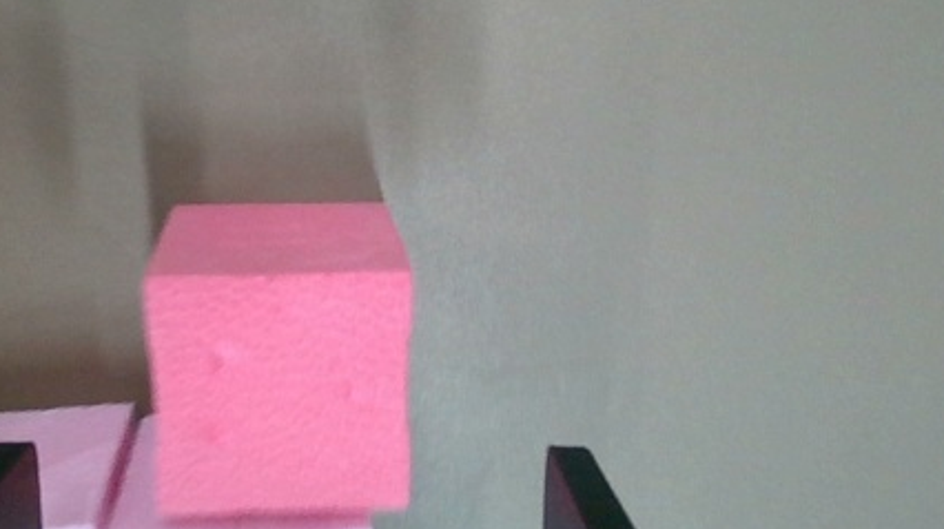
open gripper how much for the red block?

about 5.5 centimetres

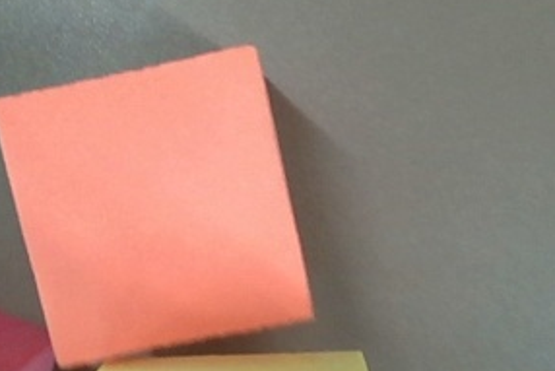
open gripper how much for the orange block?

about 6.0 centimetres

